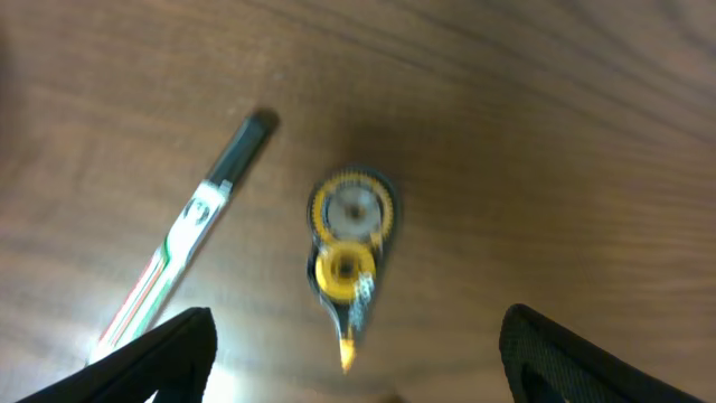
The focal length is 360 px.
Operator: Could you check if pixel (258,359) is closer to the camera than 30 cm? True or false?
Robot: true
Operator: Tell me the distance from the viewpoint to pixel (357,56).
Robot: about 18.9 cm
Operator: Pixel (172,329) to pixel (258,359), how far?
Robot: about 11.6 cm
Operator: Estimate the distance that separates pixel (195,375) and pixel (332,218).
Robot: about 10.3 cm
